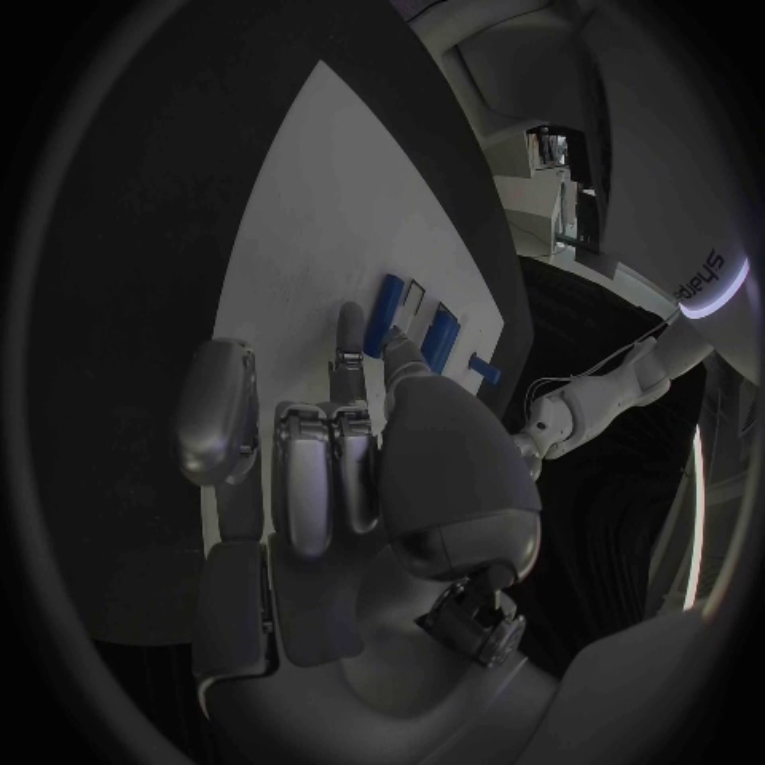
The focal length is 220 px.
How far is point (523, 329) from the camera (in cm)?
45.3
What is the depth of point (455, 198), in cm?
16.5
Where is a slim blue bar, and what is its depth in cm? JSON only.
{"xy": [388, 313], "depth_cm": 14.5}
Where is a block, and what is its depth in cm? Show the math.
Pixel: (442, 335)
Endpoints: (427, 333), (454, 344)
Size in the image = sqrt((454 - 427)^2 + (344 - 333)^2) = 29 px
Real size ≈ 2.5 cm
Distance from the camera = focal length * real size / size in the image = 220 * 2.5 / 29 = 19.0 cm
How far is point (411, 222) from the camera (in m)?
0.146
